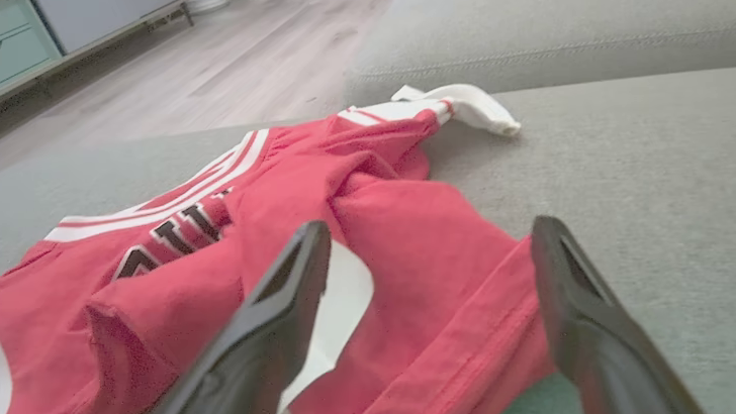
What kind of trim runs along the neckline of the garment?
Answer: The neckline has white trim with thin stripes in the garment's own red color.
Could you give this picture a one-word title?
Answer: Crumpled
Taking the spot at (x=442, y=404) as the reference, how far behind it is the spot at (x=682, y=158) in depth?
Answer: About 103 millimeters further away.
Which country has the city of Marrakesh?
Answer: Morocco
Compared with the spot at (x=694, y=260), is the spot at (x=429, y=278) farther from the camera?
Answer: no
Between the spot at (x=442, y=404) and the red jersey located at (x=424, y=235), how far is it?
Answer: It's about 53 millimeters.
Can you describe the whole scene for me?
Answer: A crumpled red garment with white trim and dark lettering lies on a grey upholstered surface, with two dark gripper fingers reaching in from the bottom. Behind it is a pale wood-look floor, with part of a piece of furniture in the upper left corner.
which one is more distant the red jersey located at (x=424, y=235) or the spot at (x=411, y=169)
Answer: The spot at (x=411, y=169) is further.
